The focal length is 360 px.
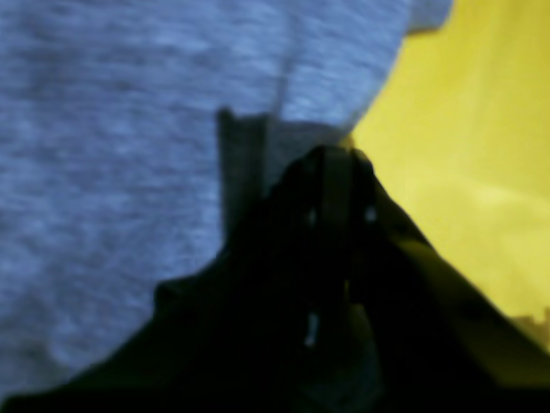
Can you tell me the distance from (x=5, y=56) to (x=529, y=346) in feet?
0.38

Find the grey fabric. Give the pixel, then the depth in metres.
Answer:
(98, 95), 0.089 metres

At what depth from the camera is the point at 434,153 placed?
0.11 meters

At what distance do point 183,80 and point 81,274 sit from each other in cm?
5.3

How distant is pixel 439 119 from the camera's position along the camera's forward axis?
10.9 centimetres

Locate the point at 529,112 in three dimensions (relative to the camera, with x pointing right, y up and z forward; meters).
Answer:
(0.087, 0.032, 0.111)

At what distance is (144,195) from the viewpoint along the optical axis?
0.09 m

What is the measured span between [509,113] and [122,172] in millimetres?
119

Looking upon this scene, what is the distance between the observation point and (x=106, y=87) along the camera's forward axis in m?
0.09

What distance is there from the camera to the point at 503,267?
114 mm

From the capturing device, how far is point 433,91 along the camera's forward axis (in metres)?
0.11

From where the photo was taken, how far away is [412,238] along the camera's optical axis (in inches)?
3.22

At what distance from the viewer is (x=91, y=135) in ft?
0.29

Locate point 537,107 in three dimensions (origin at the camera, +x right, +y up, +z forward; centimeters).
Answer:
(9.1, 3.5, 11.1)

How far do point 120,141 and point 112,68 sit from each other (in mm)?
17
